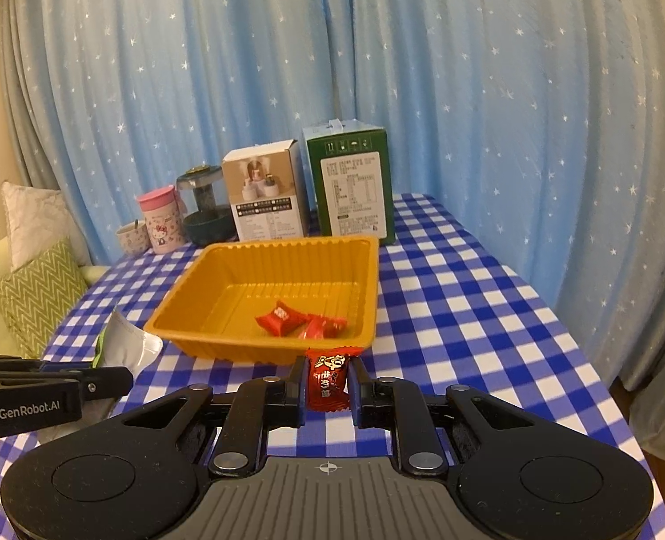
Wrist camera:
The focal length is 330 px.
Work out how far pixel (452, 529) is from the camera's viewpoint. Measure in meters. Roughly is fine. about 0.04 meters
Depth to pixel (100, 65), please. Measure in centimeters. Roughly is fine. about 77 centimeters
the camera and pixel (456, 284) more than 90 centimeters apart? no
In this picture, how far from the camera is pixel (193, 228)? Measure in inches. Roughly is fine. about 26 inches
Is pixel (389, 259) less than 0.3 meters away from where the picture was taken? no
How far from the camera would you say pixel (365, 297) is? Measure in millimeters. about 365 millimeters
